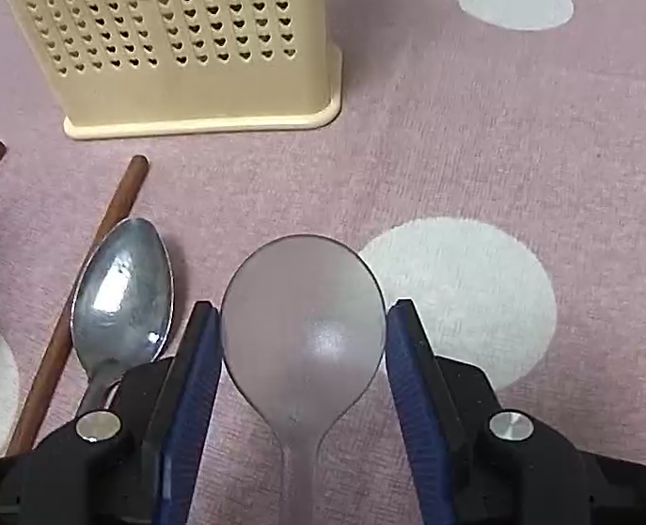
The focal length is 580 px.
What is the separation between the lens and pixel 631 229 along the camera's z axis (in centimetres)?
19.5

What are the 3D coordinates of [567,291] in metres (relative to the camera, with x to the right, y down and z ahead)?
(0.082, 0.012, 0.184)

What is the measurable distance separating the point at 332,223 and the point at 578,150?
108 millimetres

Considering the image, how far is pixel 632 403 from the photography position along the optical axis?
0.157m

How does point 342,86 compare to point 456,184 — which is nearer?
point 456,184

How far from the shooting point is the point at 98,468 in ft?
0.240

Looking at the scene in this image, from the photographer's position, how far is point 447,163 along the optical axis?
0.223m

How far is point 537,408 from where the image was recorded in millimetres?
162

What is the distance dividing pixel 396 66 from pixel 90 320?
181 mm

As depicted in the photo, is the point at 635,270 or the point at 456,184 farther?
the point at 456,184

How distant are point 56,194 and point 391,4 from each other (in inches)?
8.06

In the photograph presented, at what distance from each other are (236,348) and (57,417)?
92mm

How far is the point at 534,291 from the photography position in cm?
18.5

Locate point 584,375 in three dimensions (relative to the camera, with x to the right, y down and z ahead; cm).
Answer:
(8.1, 3.7, 16.5)

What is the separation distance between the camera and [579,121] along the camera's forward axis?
230mm

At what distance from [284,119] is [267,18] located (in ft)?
0.164

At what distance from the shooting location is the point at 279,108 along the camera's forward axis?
0.237 meters

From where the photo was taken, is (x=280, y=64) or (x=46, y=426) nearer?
(x=46, y=426)

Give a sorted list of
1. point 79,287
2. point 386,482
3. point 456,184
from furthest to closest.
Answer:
point 456,184
point 79,287
point 386,482

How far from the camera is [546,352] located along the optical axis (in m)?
0.172

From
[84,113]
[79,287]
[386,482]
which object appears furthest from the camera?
[84,113]

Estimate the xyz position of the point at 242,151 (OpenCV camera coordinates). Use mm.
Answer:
(-34, -46, 238)

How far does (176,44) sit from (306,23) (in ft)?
0.177
